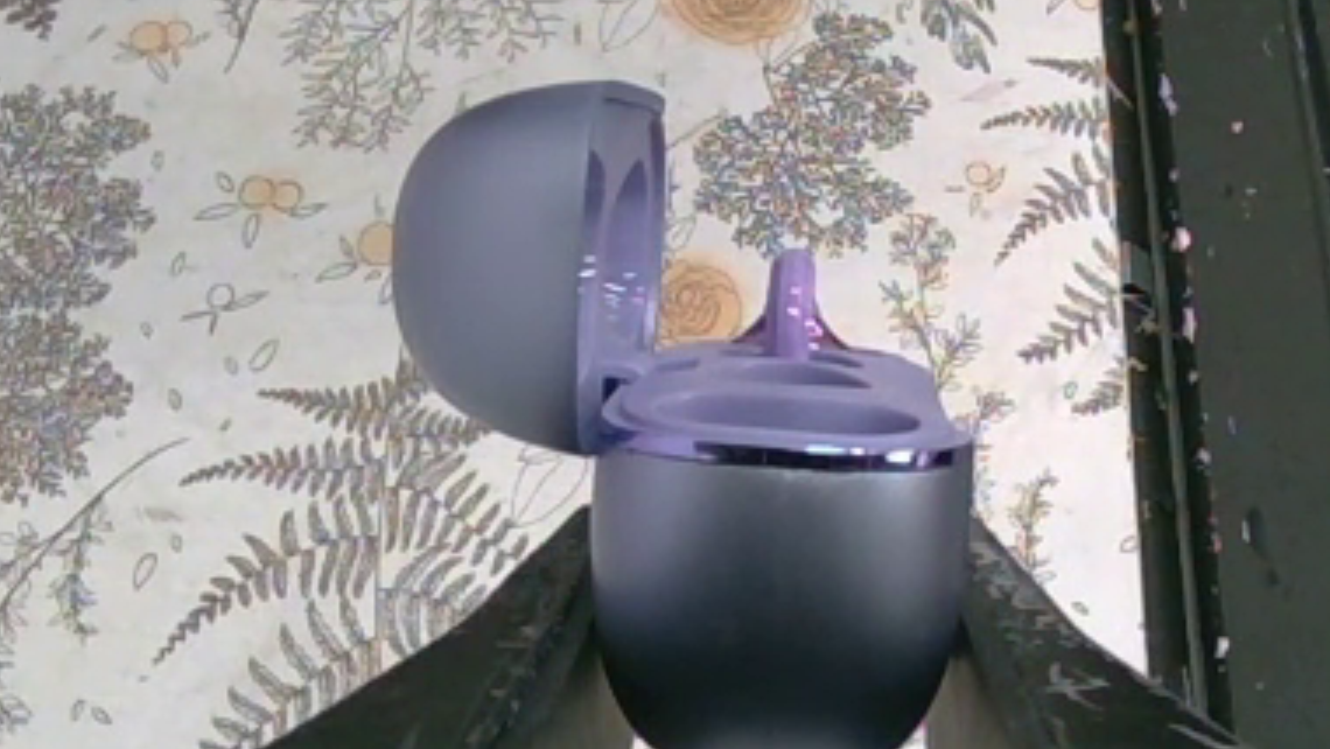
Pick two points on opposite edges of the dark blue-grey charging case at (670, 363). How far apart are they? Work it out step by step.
Physical size ~ 5.3 cm
Edge pixels: (511, 95), (898, 745)
Size in pixels = sqrt((898 - 511)**2 + (745 - 95)**2) = 756 px
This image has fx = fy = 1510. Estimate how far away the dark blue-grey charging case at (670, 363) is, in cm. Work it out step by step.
Depth = focal length * physical size / size in pixels = 1510 * 5.3 / 756 = 10.6 cm
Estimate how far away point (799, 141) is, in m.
0.416
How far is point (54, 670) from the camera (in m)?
0.337
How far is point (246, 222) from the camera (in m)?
0.391
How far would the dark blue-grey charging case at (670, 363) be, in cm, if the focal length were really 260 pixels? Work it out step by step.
Depth = focal length * physical size / size in pixels = 260 * 5.3 / 756 = 1.8 cm
